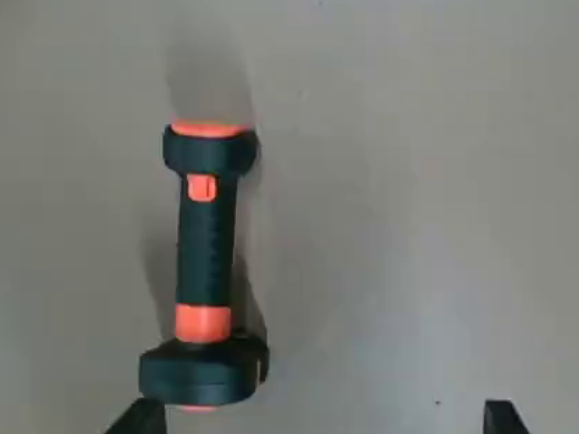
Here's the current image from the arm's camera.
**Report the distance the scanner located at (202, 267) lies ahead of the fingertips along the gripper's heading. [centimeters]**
15.5 centimetres

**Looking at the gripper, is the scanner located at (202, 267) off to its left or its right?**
Left

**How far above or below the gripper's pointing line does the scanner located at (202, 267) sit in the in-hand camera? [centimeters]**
Up by 1.1 centimetres

